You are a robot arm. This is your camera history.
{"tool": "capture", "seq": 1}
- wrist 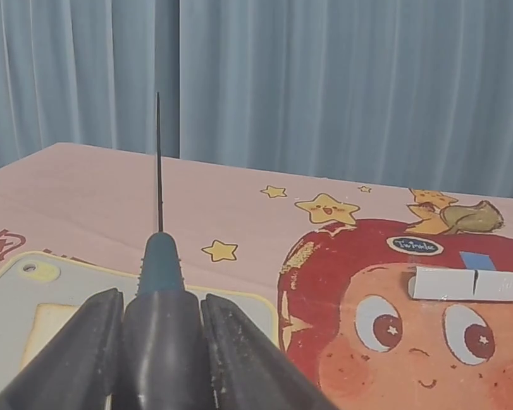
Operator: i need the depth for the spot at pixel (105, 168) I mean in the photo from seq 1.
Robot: About 493 mm
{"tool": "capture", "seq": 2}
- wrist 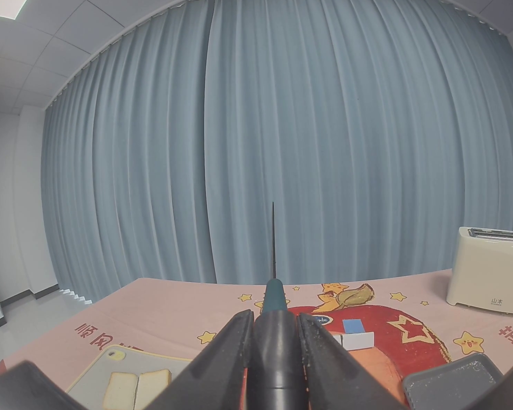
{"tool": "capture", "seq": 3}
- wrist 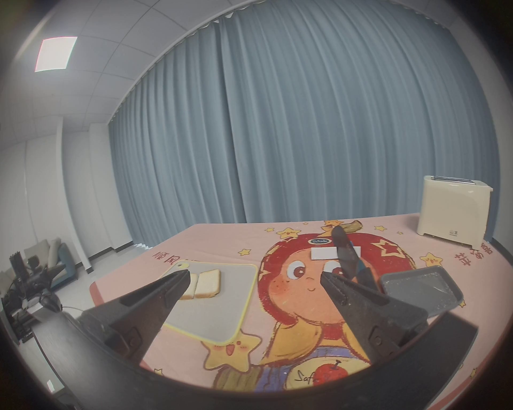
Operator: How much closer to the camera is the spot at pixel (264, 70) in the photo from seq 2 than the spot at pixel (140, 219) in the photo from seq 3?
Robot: 1012 mm
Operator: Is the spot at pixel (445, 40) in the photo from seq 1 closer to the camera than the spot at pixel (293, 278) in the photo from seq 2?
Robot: Yes
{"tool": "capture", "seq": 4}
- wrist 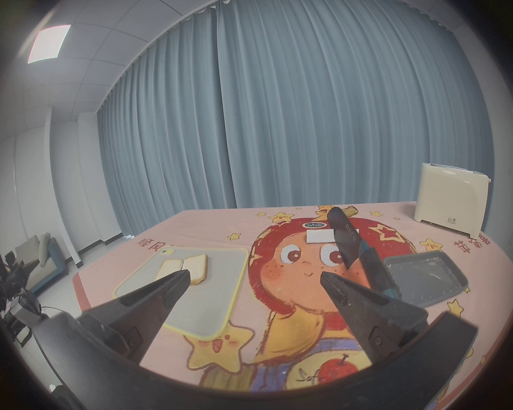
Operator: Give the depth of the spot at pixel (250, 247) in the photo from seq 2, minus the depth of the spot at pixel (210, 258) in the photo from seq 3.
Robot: 620 mm
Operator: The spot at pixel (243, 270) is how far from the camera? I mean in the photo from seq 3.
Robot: About 303 mm
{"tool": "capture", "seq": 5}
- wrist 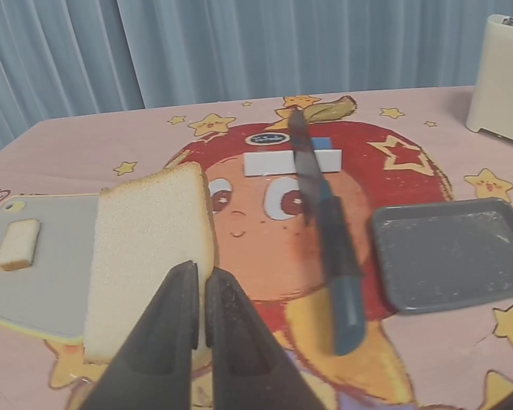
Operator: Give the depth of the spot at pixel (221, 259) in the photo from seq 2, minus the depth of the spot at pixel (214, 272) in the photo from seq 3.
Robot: 722 mm
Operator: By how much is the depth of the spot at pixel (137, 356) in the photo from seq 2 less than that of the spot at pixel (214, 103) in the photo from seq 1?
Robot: 766 mm
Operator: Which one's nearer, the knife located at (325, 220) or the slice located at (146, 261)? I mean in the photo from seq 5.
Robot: The slice
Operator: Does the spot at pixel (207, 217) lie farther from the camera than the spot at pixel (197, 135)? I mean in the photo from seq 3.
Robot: Yes
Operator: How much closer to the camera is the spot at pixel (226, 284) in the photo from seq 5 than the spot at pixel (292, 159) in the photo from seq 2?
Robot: 836 mm
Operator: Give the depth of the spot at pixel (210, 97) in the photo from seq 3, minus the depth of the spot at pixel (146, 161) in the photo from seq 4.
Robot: -356 mm
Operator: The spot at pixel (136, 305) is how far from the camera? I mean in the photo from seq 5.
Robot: About 89 mm
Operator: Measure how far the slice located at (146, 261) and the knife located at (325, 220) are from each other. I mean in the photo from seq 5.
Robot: About 141 mm
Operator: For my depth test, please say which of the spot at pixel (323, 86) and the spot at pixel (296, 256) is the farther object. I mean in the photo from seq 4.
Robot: The spot at pixel (323, 86)
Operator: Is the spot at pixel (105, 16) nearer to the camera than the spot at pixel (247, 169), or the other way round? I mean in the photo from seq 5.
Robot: The spot at pixel (247, 169)
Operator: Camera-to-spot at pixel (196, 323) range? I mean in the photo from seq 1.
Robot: About 83 mm
